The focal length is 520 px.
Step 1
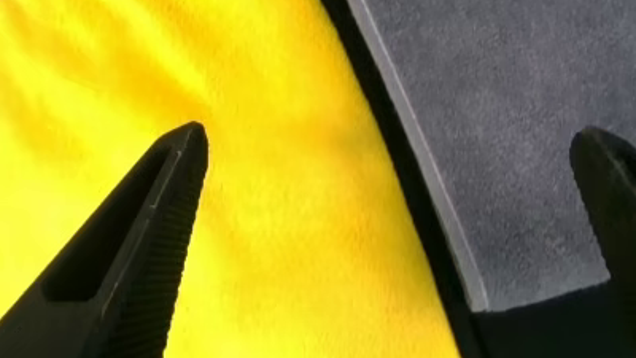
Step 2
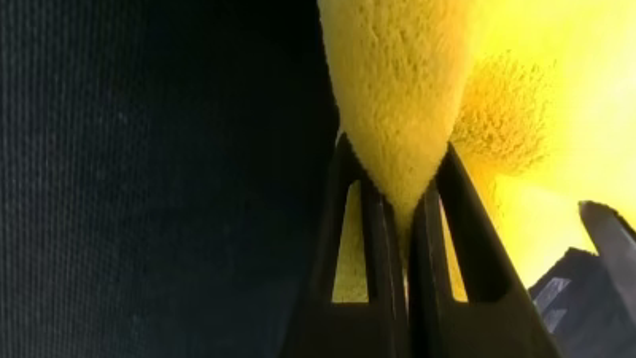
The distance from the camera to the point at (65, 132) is 11 centimetres.
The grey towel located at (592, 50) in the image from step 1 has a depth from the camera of 19 centimetres.
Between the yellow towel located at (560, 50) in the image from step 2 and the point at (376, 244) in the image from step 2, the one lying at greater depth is the yellow towel located at (560, 50) in the image from step 2.
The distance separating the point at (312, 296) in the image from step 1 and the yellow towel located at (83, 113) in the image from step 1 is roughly 12 centimetres.
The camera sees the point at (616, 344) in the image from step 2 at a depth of 40 centimetres.
